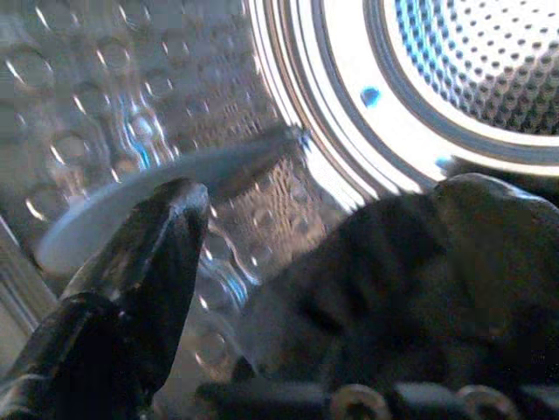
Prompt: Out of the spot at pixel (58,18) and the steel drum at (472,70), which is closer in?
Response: The spot at pixel (58,18) is the nearer one.

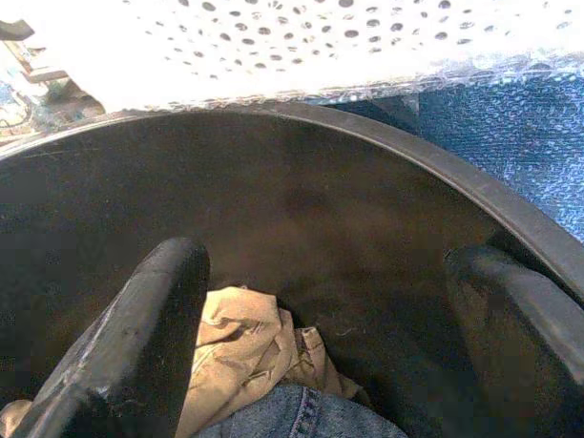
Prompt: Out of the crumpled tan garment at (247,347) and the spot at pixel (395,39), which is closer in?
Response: The spot at pixel (395,39) is the nearer one.

